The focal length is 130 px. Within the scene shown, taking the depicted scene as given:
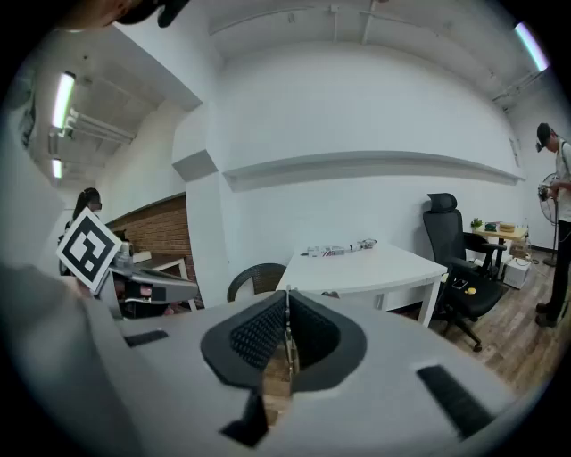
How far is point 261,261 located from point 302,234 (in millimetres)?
438

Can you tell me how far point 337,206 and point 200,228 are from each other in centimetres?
120.0

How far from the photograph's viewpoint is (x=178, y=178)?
1172mm

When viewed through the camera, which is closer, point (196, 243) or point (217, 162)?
point (217, 162)

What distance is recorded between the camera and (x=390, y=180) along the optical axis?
38.29 inches

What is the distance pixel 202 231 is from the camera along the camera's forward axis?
1074 millimetres

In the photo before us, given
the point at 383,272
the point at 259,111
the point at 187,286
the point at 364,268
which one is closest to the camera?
the point at 187,286

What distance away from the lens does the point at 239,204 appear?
120.3 centimetres

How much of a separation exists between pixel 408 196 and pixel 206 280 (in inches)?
78.40

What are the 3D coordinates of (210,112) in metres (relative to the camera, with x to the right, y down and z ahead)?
(-0.652, -0.974, 0.858)

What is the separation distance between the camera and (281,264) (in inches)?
45.71

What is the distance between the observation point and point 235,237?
116.1 centimetres

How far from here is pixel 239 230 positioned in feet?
3.978

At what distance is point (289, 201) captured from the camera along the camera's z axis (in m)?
1.126

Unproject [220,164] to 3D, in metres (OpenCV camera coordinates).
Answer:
(-0.557, -0.520, 1.027)

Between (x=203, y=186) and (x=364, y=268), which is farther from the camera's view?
(x=203, y=186)

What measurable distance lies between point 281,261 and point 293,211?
17.97 inches

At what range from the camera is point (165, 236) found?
56.58 inches

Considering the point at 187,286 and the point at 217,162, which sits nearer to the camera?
the point at 187,286

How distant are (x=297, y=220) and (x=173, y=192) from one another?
136.2 cm

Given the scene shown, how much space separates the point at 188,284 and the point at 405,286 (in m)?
0.763

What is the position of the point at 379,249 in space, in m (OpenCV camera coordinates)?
(0.708, 0.181, 0.894)

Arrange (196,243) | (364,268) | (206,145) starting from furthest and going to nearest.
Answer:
1. (196,243)
2. (206,145)
3. (364,268)
